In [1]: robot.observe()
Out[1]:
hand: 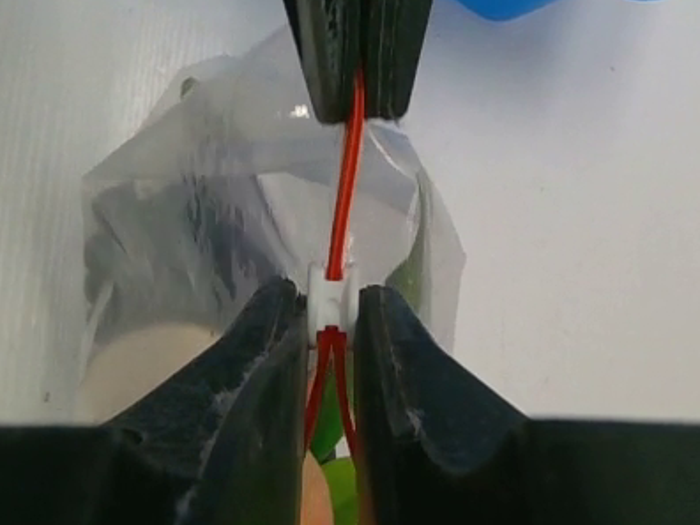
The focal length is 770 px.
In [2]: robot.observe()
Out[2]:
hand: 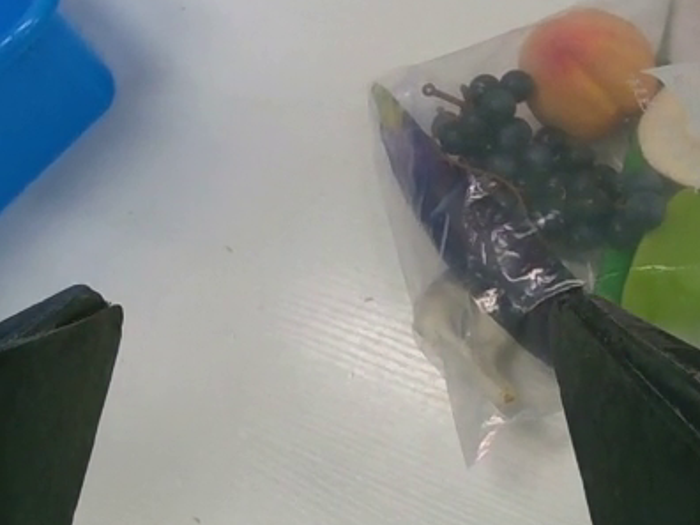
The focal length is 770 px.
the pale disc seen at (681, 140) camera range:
35.2 centimeters.
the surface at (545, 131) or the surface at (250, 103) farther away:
The surface at (250, 103).
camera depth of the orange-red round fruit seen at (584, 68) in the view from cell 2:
39.5 centimeters.
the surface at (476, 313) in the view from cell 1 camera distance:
42.7 centimeters.
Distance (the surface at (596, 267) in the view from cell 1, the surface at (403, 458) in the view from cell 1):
41.9 centimeters.
